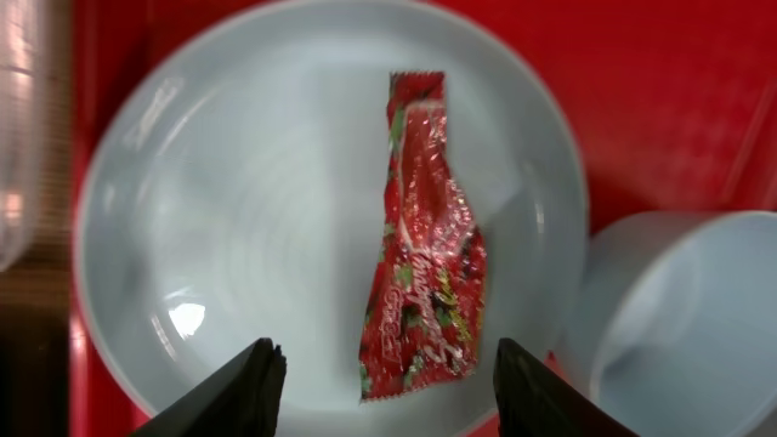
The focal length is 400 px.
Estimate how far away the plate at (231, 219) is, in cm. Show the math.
True span ≈ 18.1 cm
Edge pixels: (77, 217), (585, 217)
Span in the image = 585 - 77 = 508 px
Distance = focal length * true span / span in the image = 400 * 18.1 / 508 = 14.3 cm
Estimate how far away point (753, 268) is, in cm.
18.6
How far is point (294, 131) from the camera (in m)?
0.144
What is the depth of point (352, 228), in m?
0.161
